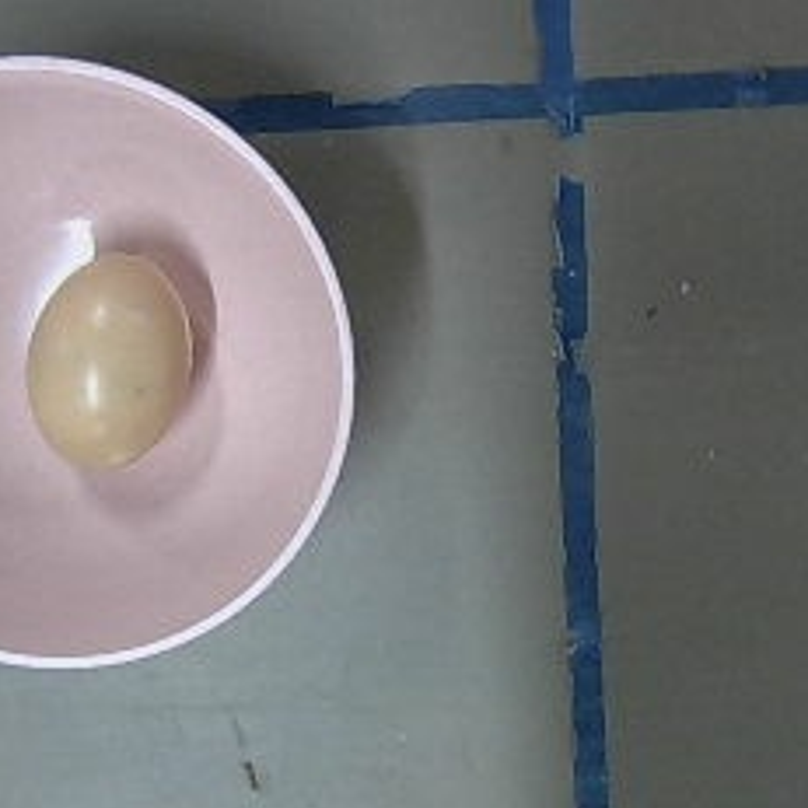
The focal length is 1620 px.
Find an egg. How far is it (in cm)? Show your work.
Location: (110, 344)
Opposite edges: (110, 253), (110, 466)
Span in pixels = 466 - 253 = 213 px
Real span: about 5.7 cm
Distance from the camera = focal length * real span / span in pixels = 1620 * 5.7 / 213 = 43.4 cm
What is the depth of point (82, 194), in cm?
43.5
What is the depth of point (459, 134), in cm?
44.2
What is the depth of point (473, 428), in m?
0.459
